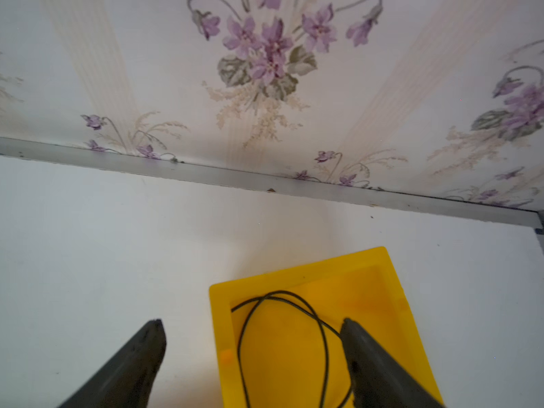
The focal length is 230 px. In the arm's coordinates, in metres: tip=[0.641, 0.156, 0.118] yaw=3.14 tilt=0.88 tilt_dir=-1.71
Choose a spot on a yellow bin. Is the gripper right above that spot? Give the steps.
Yellow bin: at (276, 381)
Spot straight below the gripper: (228, 320)
Offset right in the image ≈ 0.039 m
Offset up in the image ≈ -0.041 m
Image right, in the arm's axes = (cos(yaw), sin(yaw)) = (cos(3.14), sin(3.14)) = (-1.000, 0.002)
Image up, in the arm's axes = (-sin(yaw), cos(yaw)) = (-0.002, -1.000)
Move = offset right * image right + offset up * image up = 0.039 * (-1.000, 0.002) + (-0.041) * (-0.002, -1.000) = (-0.039, 0.041) m
New position = tip + move = (0.641, 0.156) + (-0.039, 0.041) = (0.602, 0.197) m
Distance to move = sqrt((-0.039)^2 + 0.041^2) = 0.057 m
Lined up (within 0.02 m)? 0.057 >= 0.02, so no
